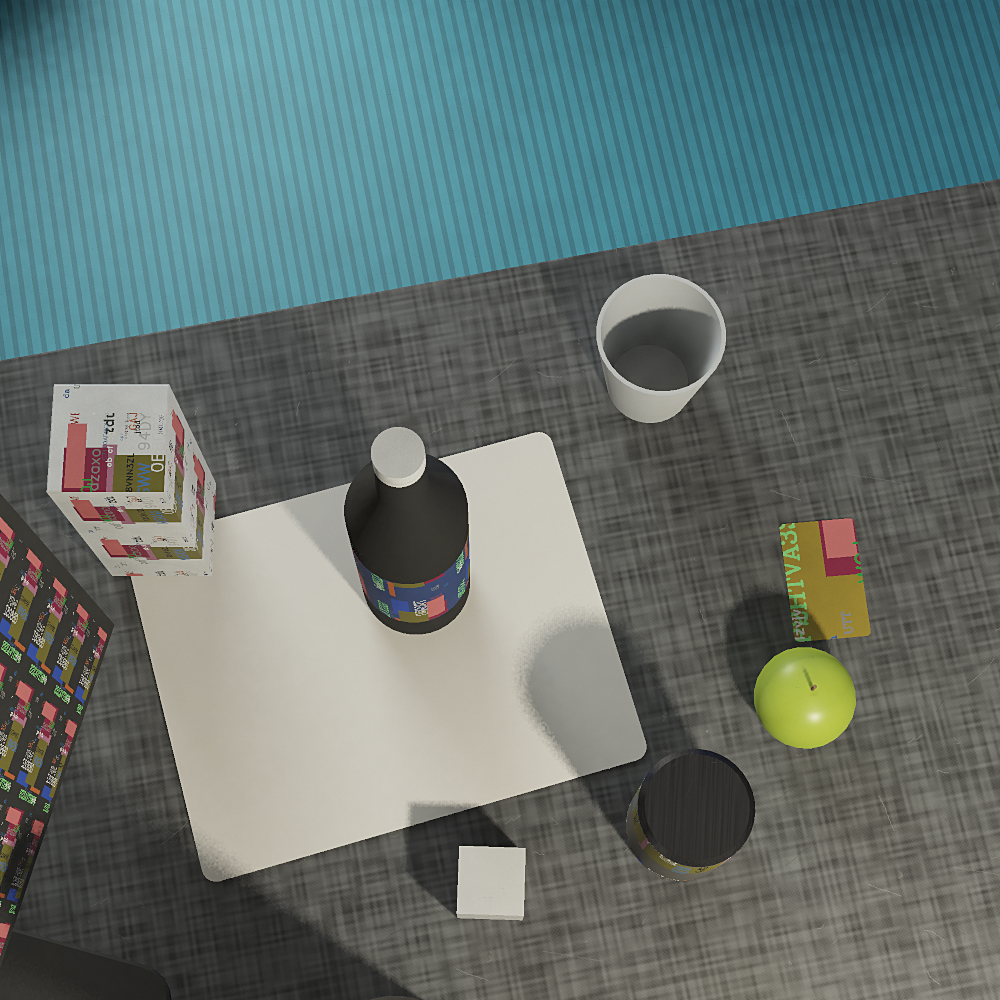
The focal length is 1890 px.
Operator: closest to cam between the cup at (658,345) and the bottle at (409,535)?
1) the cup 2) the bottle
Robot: 2)
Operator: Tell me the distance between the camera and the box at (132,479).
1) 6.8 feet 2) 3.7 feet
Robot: 2)
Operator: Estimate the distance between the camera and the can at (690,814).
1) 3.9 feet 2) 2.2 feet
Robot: 1)
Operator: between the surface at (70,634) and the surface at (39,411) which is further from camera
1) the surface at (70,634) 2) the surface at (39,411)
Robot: 2)
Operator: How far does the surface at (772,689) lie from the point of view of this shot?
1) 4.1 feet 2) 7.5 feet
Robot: 1)
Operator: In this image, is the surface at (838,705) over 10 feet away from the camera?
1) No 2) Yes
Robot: 1)
